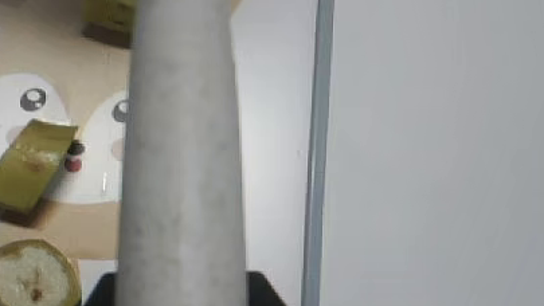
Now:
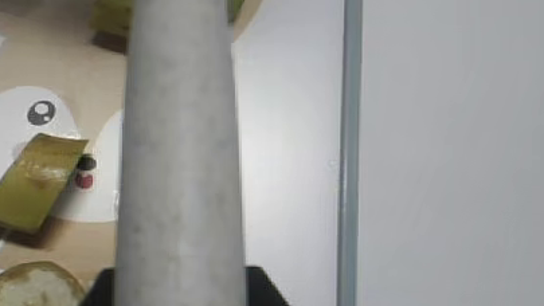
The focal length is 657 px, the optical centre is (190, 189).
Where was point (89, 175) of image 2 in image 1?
[77, 159]
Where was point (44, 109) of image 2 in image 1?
[36, 96]
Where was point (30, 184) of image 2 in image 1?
[25, 167]
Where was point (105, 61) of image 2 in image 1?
[94, 52]
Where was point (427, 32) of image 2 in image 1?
[395, 31]
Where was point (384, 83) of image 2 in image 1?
[355, 78]
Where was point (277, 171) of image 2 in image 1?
[254, 158]
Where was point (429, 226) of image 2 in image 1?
[392, 211]
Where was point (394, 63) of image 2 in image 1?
[364, 60]
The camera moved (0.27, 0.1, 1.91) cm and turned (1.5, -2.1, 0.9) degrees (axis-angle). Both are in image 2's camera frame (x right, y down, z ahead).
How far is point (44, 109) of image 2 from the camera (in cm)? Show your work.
In image 1: (36, 96)
Lens distortion: small
Without the rotation = (36, 96) rotated by (-1.5, 2.1, -0.9) degrees = (60, 116)
Shift in x = 60 − 44 = 16 px
Pixels from centre = 60 − 190 = -130 px
Depth = (focal length × move right − pixels from centre × move ahead) ÷ shift = (657 × 0.27 − (-130) × 1.91) ÷ 16 = (177.39 − (-248.3)) ÷ 16 = 425.69 ÷ 16 = 26.6 cm
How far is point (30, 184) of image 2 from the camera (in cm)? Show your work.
In image 1: (25, 167)
Lens distortion: small
Without the rotation = (25, 167) rotated by (-1.5, 2.1, -0.9) degrees = (50, 187)
Shift in x = 50 − 30 = 20 px
Pixels from centre = 50 − 190 = -140 px
Depth = (focal length × move right − pixels from centre × move ahead) ÷ shift = (657 × 0.27 − (-140) × 1.91) ÷ 20 = (177.39 − (-267.4)) ÷ 20 = 444.79 ÷ 20 = 22.2 cm
